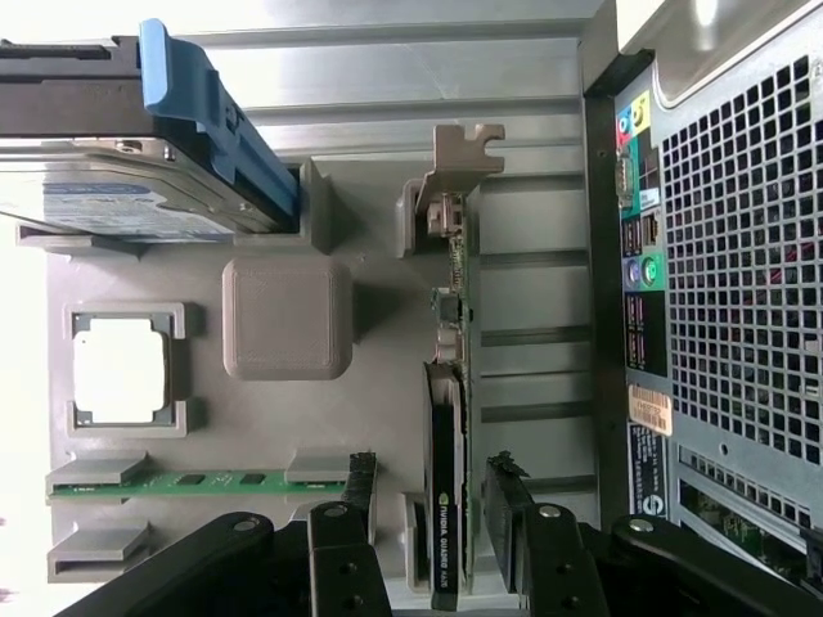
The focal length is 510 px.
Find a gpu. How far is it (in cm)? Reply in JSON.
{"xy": [454, 321], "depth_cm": 18.9}
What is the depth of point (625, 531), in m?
0.096
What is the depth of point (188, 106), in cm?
10.2
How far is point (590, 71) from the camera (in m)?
0.236
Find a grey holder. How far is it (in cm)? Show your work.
Location: (284, 319)
Edge pixels: (288, 253), (288, 379)
Span in the image = 379 - 253 = 126 px
Real span ≈ 2.9 cm
Depth = focal length × real span / span in the image = 510 × 2.9 / 126 = 11.7 cm
